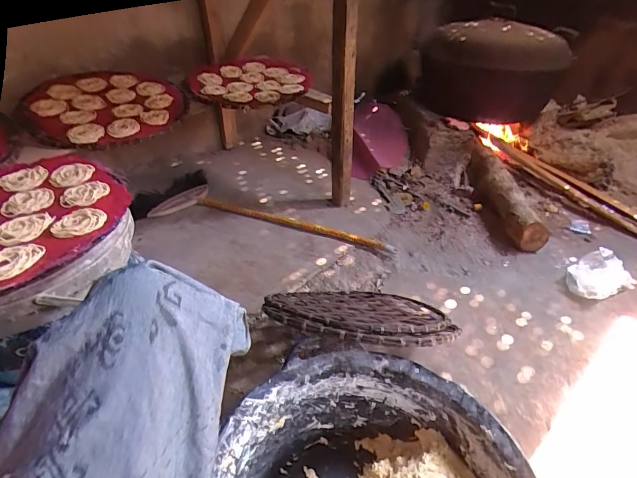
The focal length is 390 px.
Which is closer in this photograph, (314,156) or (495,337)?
(495,337)

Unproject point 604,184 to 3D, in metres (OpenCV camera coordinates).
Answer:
(0.987, -0.188, 1.326)

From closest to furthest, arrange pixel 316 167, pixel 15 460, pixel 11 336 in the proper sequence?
pixel 15 460 < pixel 11 336 < pixel 316 167

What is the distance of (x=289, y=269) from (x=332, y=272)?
11.7 centimetres

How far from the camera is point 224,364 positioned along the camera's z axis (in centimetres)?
39.1

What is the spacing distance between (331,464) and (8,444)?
0.479 metres

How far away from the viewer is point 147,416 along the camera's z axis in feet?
1.043

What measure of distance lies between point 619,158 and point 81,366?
1.699 meters

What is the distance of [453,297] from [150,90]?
0.927 metres

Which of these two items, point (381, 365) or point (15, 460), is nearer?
point (15, 460)

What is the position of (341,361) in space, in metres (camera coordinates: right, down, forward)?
(0.037, 0.194, 0.614)

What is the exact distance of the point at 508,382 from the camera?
763 mm

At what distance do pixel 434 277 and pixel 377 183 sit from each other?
49.3cm

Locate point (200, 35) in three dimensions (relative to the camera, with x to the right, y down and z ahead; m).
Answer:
(-0.384, -0.663, 1.254)

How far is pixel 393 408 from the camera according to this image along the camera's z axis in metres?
0.632

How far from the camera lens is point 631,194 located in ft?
4.333

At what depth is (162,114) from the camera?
945mm

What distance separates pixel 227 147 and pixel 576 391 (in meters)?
1.338

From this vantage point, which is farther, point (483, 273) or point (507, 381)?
point (483, 273)

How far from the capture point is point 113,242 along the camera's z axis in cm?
56.3

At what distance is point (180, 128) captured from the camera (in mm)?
1430

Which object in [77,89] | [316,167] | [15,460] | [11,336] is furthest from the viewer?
[316,167]

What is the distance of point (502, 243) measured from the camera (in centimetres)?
109.4
